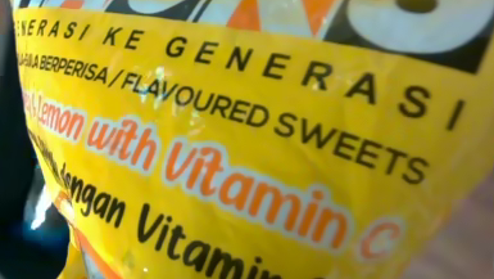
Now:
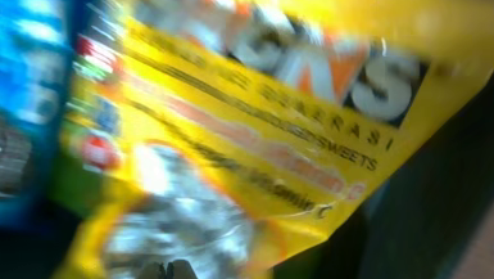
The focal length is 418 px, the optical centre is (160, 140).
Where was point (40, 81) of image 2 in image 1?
hidden
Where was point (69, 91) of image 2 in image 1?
hidden
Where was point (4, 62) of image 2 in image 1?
hidden
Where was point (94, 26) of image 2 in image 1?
hidden
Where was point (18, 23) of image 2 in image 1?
hidden
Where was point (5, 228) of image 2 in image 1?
[51, 247]
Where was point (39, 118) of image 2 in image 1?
hidden
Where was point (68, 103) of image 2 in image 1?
hidden
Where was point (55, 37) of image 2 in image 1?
hidden
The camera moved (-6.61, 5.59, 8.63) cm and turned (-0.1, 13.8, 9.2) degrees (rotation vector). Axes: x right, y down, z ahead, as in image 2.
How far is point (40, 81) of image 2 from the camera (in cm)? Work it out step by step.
In image 1: hidden, so can't triangulate
Depth by eye ~ 18.2 cm
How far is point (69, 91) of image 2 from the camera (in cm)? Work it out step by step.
In image 1: hidden, so can't triangulate
Depth by eye ~ 19.4 cm
